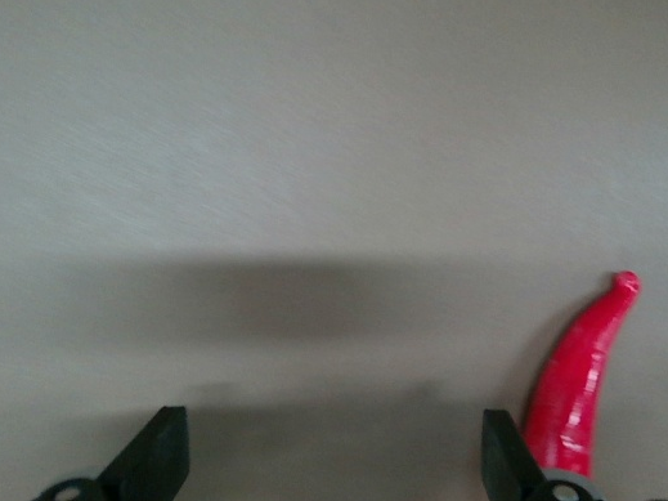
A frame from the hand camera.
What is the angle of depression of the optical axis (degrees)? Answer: 79 degrees
